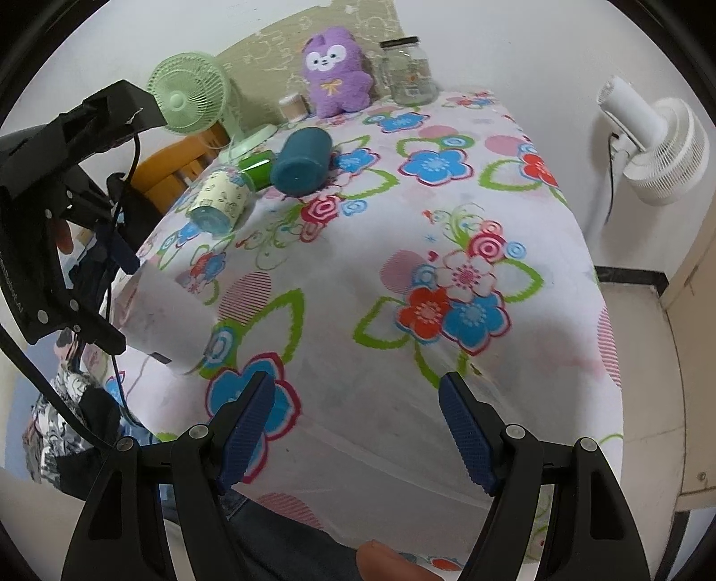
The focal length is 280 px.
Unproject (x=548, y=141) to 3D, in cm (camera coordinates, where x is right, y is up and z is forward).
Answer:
(48.2, 41.2, 47.0)

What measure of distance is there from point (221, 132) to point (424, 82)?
60.7 centimetres

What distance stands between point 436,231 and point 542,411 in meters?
0.151

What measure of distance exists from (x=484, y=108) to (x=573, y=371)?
440 millimetres

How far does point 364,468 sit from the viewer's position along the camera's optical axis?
0.417 ft

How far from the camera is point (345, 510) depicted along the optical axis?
11.5cm

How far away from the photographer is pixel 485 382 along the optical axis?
0.133 metres

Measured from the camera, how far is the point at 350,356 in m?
0.168

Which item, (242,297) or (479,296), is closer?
(479,296)

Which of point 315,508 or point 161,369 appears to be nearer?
point 315,508

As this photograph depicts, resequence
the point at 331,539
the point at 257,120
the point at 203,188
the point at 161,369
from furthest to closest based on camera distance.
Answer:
the point at 257,120
the point at 203,188
the point at 161,369
the point at 331,539

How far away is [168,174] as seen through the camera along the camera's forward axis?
76.2 centimetres

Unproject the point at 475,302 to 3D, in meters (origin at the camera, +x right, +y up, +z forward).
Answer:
(0.075, 0.002, 0.161)

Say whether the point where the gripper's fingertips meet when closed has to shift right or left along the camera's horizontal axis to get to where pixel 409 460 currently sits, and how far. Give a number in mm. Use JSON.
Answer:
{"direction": "right", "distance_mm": 26}

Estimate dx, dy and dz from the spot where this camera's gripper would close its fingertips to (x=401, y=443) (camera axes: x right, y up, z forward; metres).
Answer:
(0.022, -0.035, 0.000)

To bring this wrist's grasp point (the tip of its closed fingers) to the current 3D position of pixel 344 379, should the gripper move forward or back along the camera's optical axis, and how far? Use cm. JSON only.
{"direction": "forward", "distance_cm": 3.2}

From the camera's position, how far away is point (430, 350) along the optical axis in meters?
0.154

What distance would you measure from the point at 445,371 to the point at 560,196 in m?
0.200

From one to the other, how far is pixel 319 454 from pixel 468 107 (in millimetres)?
518

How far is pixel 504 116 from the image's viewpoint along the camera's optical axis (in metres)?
0.306

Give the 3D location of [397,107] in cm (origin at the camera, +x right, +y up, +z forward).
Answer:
(8.0, 38.2, 42.6)

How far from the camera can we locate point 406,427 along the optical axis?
13.4 centimetres

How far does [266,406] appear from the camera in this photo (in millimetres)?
103

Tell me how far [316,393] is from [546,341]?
0.142 meters

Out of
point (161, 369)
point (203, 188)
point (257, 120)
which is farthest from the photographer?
point (257, 120)

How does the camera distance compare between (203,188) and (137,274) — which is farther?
(203,188)

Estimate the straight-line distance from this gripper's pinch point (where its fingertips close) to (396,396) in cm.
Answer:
3.0
